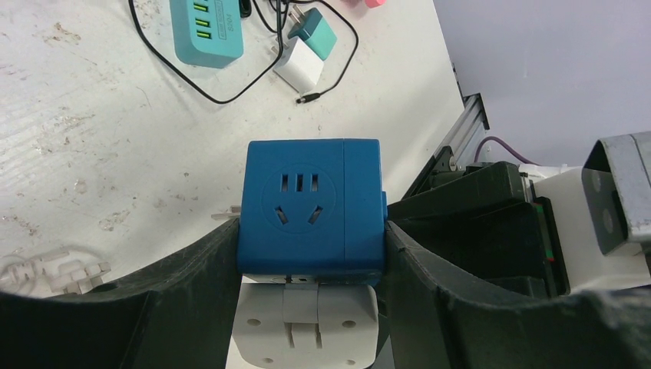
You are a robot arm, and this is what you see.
Do you know how wide the blue cube socket at pixel column 312, row 217 is (mm)? Roughly is fine. Leave out the unit. -> 59
Planning a pinch grasp: is the white plug block at pixel column 299, row 65 narrower than the 100 mm finger gap? (yes/no) -> yes
closer one? the blue cube socket at pixel column 312, row 217 / the teal power strip -> blue cube socket
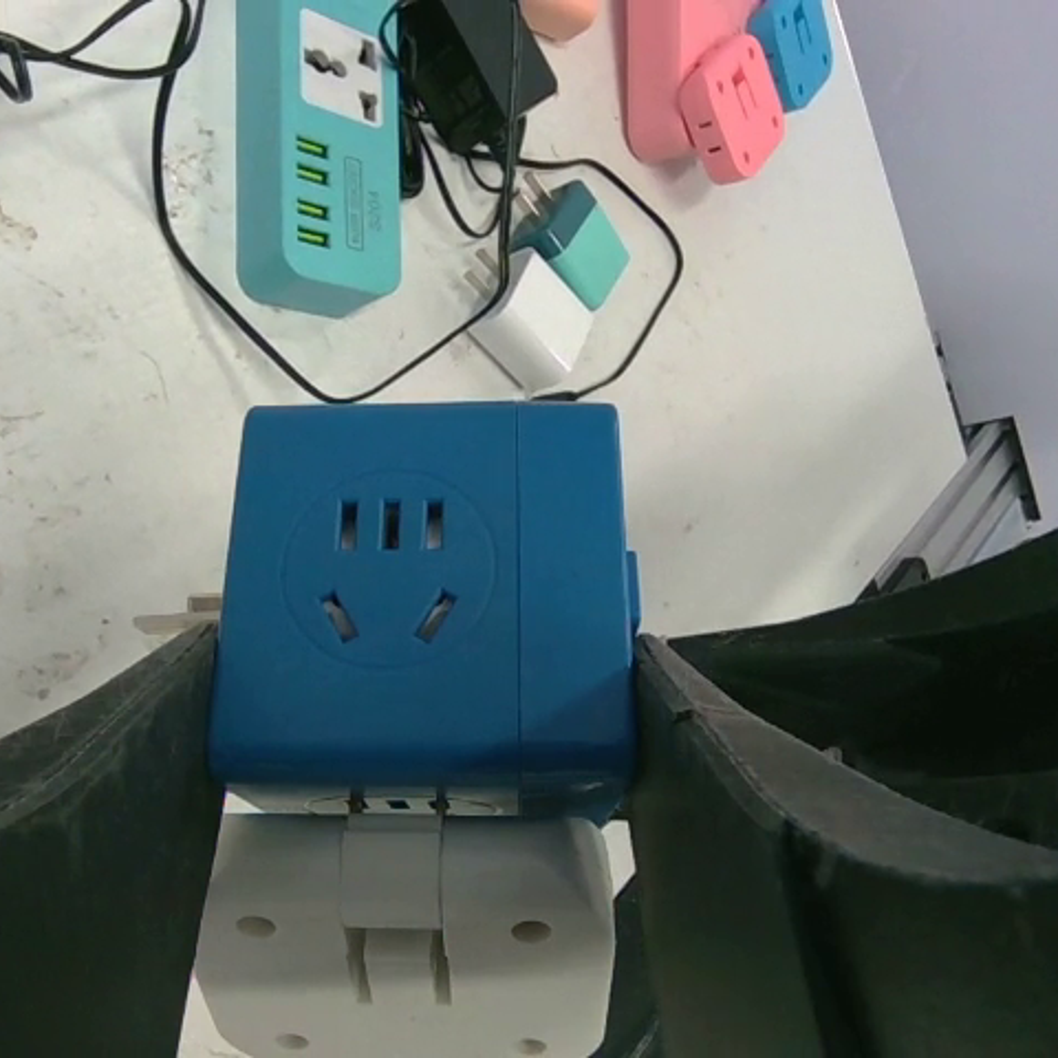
closer one? the blue cube socket at pixel column 428, row 618 / the teal power strip -> blue cube socket
